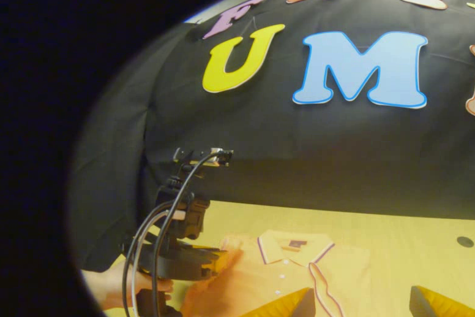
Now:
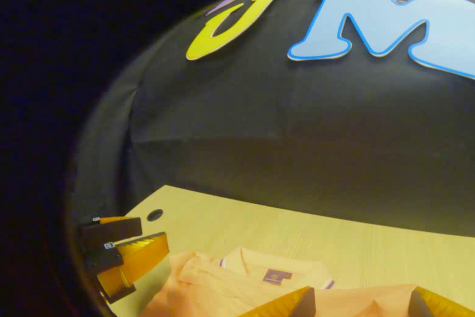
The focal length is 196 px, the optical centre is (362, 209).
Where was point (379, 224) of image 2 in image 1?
[363, 213]
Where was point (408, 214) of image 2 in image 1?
[382, 203]
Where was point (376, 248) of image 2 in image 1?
[362, 226]
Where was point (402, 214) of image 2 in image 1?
[378, 204]
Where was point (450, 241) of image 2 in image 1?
[416, 221]
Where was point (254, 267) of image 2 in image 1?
[281, 240]
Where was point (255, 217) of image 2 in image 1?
[275, 214]
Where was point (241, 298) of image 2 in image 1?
[274, 257]
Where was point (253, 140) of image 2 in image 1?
[272, 160]
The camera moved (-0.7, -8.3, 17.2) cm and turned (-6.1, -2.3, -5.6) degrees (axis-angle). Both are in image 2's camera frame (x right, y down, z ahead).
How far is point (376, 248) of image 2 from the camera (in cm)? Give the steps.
In image 1: (362, 226)
Lens distortion: too large to triangulate
Estimated depth ≈ 34.8 cm
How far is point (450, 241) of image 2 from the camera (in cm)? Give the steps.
In image 1: (416, 221)
Lens distortion: too large to triangulate
Estimated depth ≈ 39.1 cm
